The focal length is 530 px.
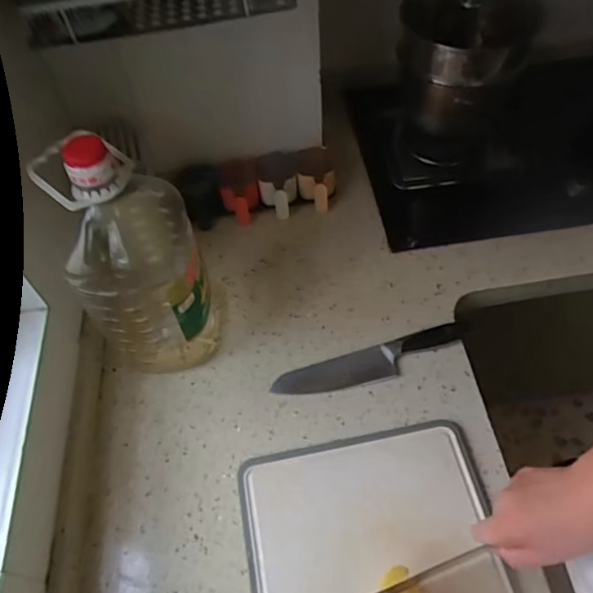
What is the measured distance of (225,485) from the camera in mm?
661

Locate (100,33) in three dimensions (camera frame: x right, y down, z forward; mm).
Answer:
(-220, -294, 588)

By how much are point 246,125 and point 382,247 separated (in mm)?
302

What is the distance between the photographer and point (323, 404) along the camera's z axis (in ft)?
2.344

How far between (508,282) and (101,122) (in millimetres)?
688

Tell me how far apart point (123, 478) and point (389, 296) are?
45.4 centimetres

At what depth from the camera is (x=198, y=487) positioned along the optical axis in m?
0.661

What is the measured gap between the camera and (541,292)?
2.737 feet

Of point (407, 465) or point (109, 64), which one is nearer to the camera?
point (407, 465)

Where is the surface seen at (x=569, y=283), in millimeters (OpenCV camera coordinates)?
(427, -21, 821)

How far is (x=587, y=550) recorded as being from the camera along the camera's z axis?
47.7cm

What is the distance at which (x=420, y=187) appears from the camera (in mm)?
931

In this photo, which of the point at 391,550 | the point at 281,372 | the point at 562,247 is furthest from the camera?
the point at 562,247

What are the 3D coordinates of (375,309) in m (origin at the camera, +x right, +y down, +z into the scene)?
(0.120, 0.019, 0.798)

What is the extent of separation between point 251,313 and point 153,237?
0.600ft

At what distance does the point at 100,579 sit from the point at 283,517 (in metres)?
0.224

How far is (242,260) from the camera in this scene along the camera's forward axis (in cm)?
86.2

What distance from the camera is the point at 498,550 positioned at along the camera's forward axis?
1.688 feet

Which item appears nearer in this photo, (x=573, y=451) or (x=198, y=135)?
(x=198, y=135)

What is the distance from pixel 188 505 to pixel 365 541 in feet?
0.721

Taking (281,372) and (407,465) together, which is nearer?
(407,465)

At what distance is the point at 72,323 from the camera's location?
2.337 feet

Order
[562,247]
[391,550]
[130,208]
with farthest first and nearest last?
[562,247] > [130,208] > [391,550]
